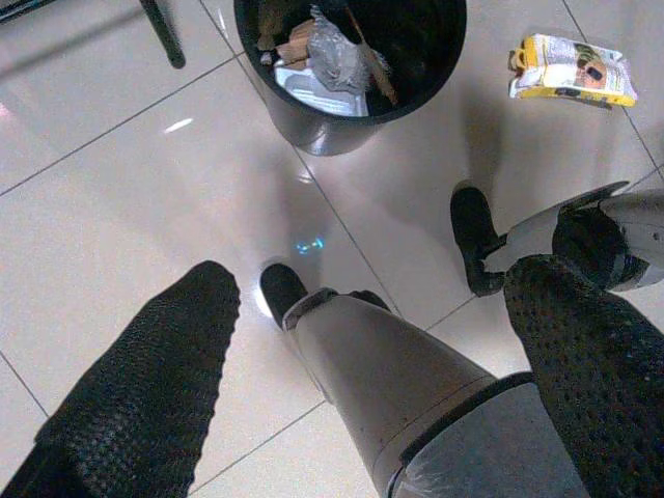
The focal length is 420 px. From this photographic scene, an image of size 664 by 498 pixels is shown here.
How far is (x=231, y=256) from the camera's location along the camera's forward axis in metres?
0.640

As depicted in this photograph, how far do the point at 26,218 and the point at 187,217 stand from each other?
0.733 feet

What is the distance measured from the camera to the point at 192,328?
7.5 centimetres

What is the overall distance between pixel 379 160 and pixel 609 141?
0.400 meters

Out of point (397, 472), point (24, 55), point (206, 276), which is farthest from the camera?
point (24, 55)

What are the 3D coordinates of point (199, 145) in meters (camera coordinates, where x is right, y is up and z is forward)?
(-0.204, 0.153, 0.624)

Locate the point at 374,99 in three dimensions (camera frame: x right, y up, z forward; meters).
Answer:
(0.054, 0.219, 0.617)

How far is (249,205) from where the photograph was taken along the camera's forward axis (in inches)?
25.21

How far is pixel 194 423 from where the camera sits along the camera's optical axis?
0.073m

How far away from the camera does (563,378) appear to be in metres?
0.077

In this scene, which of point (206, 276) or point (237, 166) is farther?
point (237, 166)

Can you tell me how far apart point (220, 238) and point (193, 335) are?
0.583 meters

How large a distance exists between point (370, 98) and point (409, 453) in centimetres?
55.5

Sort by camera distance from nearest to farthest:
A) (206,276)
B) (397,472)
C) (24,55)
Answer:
(206,276), (397,472), (24,55)

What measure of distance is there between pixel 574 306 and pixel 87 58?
28.18 inches

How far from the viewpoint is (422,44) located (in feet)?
1.719

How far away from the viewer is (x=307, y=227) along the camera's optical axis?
0.655 m

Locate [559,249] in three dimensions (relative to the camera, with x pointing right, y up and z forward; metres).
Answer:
(0.225, -0.001, 0.424)

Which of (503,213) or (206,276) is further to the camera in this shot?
(503,213)

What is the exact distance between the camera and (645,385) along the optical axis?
0.060 metres

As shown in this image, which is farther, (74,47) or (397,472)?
(74,47)

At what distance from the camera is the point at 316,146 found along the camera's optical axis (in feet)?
1.980

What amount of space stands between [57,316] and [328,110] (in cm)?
48.9
